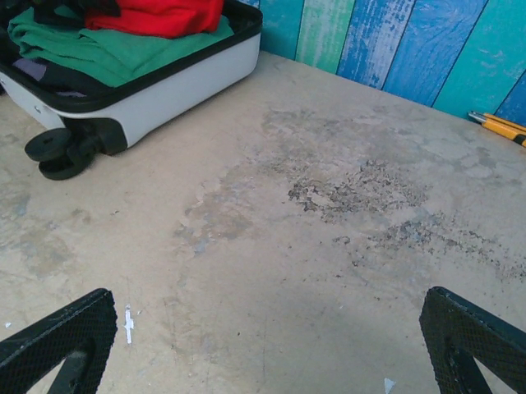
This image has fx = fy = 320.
**is the claw on the left of the luggage @ (x=168, y=89)?
A. No B. Yes**
A

**Is the green cloth @ (x=107, y=51) within 1000mm of the gripper's fingertips, taking the shortest straight path?
A. Yes B. No**
A

